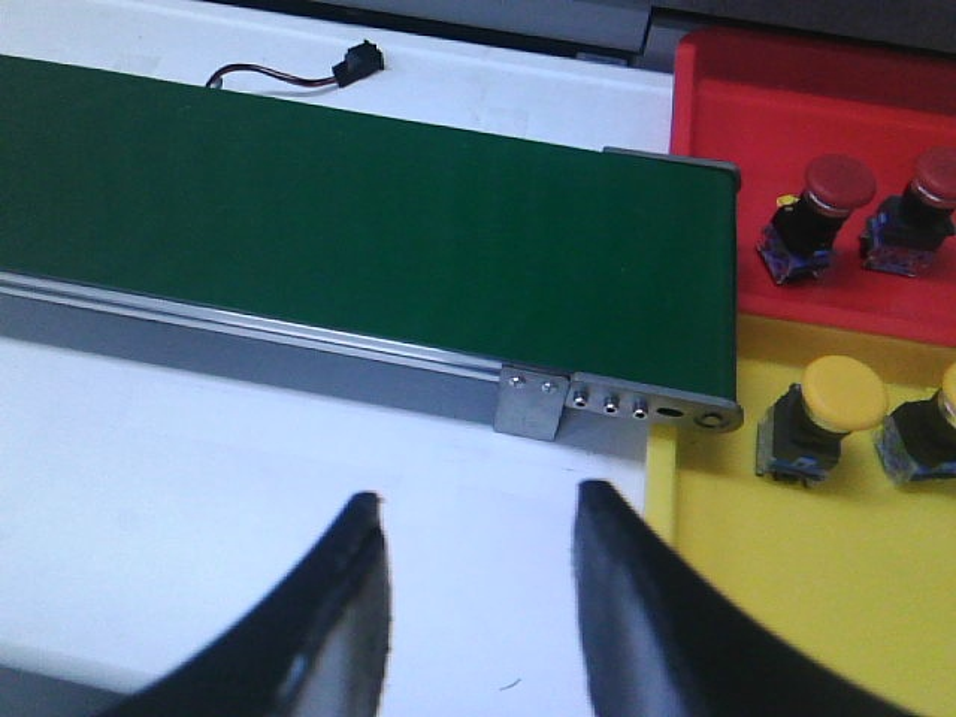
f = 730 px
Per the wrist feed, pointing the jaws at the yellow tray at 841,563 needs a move down.
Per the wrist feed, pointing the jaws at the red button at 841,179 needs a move up.
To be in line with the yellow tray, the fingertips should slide eighteen centimetres right.
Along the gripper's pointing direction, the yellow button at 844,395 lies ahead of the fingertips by twenty-one centimetres.
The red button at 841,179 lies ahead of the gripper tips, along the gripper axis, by thirty-two centimetres.
